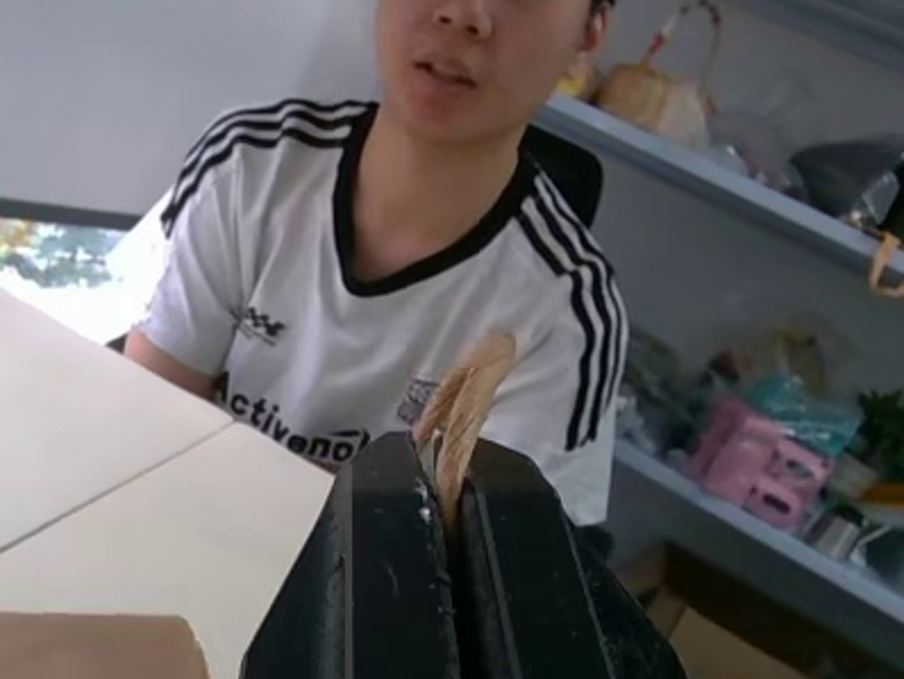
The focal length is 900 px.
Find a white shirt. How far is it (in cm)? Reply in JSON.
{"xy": [330, 359], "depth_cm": 81.1}
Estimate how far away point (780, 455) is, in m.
1.494
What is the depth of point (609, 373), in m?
0.749
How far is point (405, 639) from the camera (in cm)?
6.1
